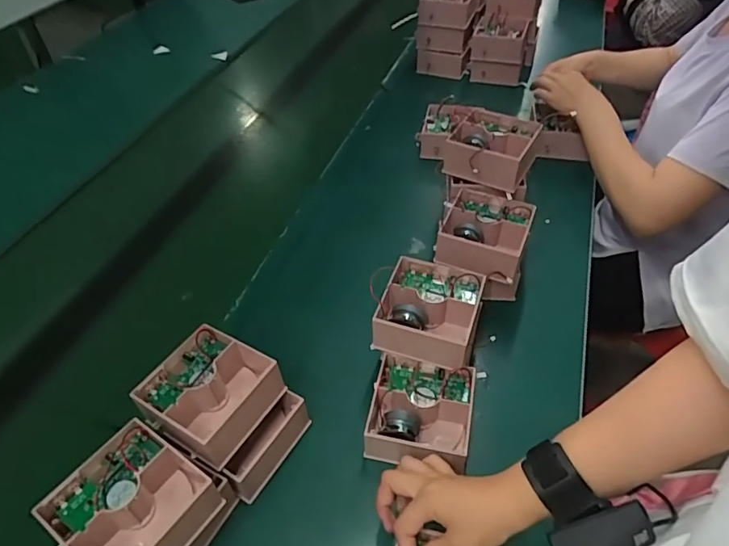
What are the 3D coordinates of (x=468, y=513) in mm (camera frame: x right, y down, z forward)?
(81, 186, 395)

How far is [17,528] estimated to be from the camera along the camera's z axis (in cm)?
54.8

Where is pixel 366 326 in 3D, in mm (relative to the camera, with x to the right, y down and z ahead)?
(2, 71, 671)

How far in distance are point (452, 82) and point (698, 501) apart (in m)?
0.880

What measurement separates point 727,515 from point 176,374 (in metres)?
0.445

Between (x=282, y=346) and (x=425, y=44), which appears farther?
(x=425, y=44)

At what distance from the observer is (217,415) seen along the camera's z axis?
1.607 feet

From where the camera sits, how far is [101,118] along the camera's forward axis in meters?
1.221

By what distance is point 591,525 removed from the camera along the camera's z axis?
0.361 metres

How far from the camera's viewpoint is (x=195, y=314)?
26.69 inches

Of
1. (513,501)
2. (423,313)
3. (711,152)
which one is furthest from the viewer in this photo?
(711,152)

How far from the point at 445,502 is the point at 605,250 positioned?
0.659 metres

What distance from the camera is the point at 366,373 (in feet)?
2.009

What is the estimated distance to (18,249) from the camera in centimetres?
82.9

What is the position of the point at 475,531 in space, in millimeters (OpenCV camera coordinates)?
(86, 199, 391)

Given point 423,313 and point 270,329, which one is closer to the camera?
point 423,313

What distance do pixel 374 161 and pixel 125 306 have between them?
464 mm

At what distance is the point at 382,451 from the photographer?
50.3 cm

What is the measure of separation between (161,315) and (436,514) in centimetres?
45.1

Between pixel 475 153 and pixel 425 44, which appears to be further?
pixel 425 44

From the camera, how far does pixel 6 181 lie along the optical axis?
1.250 m

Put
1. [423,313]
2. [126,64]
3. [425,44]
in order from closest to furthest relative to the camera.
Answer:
[423,313], [425,44], [126,64]

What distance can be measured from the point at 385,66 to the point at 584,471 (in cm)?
99.6
